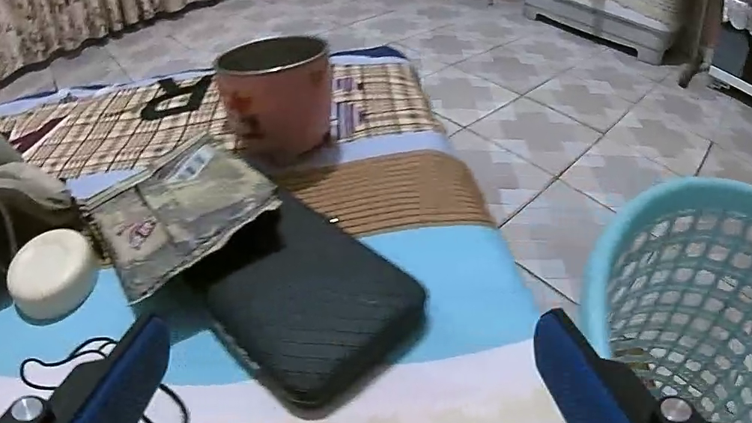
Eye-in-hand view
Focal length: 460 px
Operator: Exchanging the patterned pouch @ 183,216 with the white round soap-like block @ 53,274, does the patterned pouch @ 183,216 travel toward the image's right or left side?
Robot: left
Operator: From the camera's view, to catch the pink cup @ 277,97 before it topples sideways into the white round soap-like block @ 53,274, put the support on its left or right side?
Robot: left
